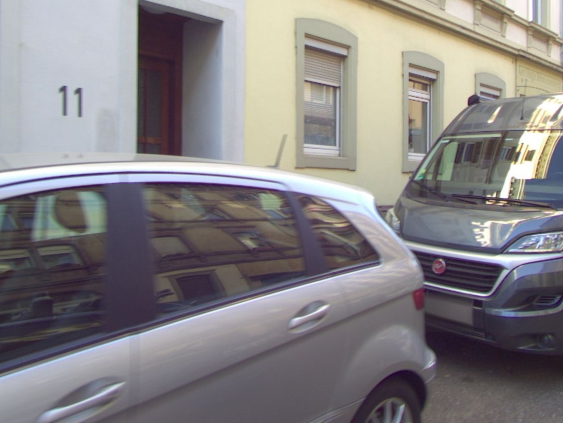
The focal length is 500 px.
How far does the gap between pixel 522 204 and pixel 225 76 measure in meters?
3.80

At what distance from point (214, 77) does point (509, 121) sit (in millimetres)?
3595

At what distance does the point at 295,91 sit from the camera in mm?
7196

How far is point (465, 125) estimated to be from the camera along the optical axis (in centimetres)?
550

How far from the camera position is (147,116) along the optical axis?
6.89 meters

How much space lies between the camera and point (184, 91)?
705 centimetres

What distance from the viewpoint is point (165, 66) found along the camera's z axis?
279 inches

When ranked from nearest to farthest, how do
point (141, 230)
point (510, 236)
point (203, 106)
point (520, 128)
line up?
point (141, 230), point (510, 236), point (520, 128), point (203, 106)

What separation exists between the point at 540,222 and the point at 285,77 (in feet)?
13.6

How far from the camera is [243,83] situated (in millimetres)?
6542

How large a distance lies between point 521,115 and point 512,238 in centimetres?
179

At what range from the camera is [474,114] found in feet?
18.1

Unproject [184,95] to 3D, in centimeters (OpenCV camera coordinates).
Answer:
(-140, -161, 705)

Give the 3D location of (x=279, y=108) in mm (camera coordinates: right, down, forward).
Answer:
(-27, -1418, 6998)

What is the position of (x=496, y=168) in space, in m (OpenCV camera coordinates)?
(2.59, -0.50, 6.02)

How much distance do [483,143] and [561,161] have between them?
125cm

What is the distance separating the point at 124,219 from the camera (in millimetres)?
2406

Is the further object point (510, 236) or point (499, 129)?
point (499, 129)

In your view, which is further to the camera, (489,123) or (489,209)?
(489,123)

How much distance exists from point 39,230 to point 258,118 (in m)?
4.41

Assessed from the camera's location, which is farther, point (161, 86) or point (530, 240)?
point (161, 86)

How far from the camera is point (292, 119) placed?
283 inches

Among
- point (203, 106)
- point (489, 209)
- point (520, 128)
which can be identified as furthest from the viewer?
point (203, 106)
